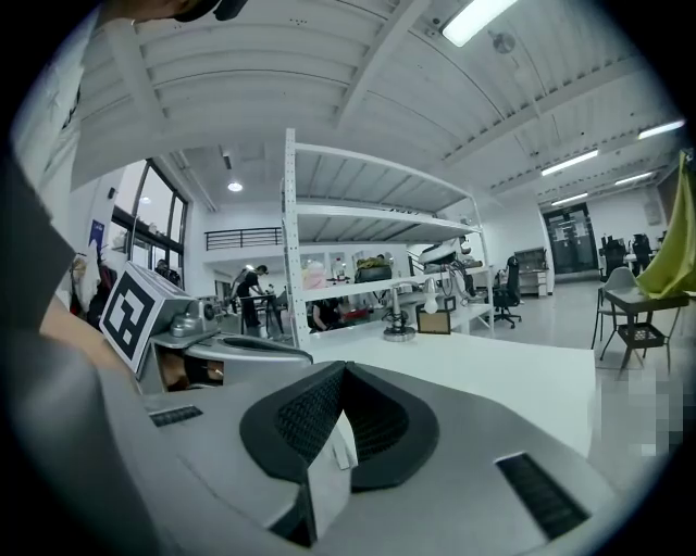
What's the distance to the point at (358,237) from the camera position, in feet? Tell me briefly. Its depth is about 4.7 feet.
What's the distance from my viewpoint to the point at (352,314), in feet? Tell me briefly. Depth: 6.1 feet.
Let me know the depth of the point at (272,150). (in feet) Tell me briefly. Roughly 11.1 feet.
